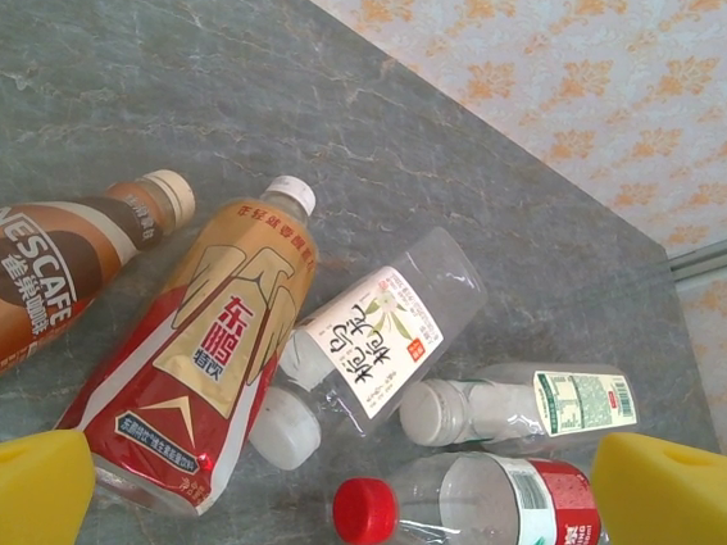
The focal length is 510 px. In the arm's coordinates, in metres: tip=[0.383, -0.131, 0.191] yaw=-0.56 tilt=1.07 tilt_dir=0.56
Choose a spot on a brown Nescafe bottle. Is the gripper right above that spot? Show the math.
Brown Nescafe bottle: at (17, 271)
Going straight down, the gripper lands at: (141, 485)
Offset right in the image: about -0.055 m
Offset up in the image: about 0.071 m
Image right, in the arm's axes = (cos(yaw), sin(yaw)) = (cos(-0.56), sin(-0.56)) = (0.847, -0.531)
Image up, in the arm's axes = (-sin(yaw), cos(yaw)) = (0.531, 0.847)
Move = offset right * image right + offset up * image up = -0.055 * (0.847, -0.531) + 0.071 * (0.531, 0.847) = (-0.009, 0.089) m
New position = tip + move = (0.383, -0.131) + (-0.009, 0.089) = (0.374, -0.042) m
Length of the move = sqrt((-0.009)^2 + 0.089^2) = 0.089 m
Lined up (within 0.02 m)? 0.089 >= 0.02, so no
